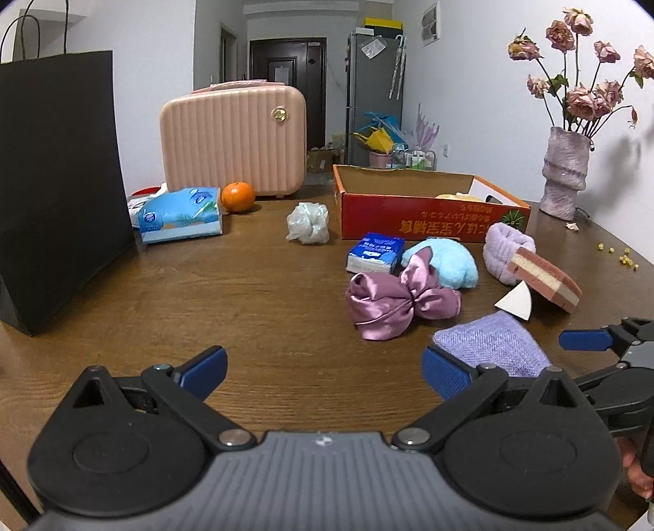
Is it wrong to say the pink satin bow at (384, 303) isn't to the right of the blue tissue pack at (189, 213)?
yes

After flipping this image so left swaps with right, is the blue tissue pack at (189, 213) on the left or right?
right

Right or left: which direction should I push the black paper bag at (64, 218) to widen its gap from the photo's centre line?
left

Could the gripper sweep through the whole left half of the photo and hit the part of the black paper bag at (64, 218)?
yes

